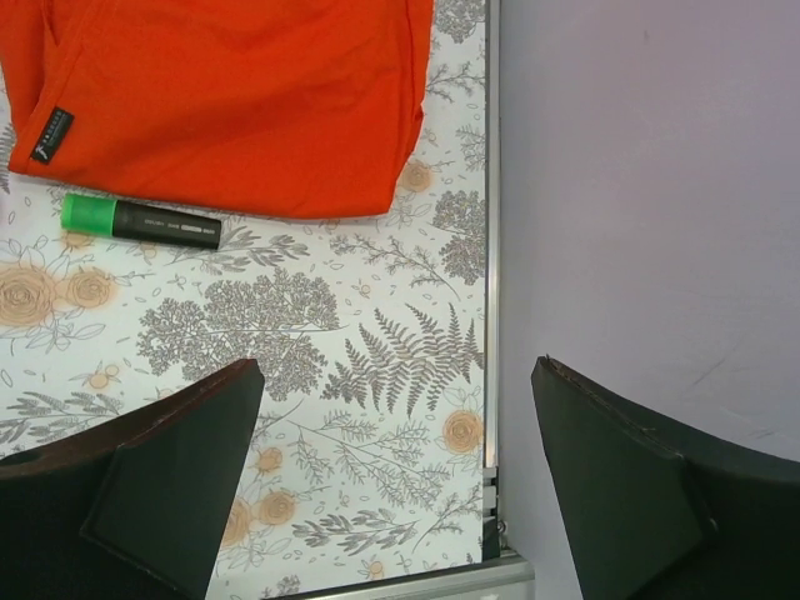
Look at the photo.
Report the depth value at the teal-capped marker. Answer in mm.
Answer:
342
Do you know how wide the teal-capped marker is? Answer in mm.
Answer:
26
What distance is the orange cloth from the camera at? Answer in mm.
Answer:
368
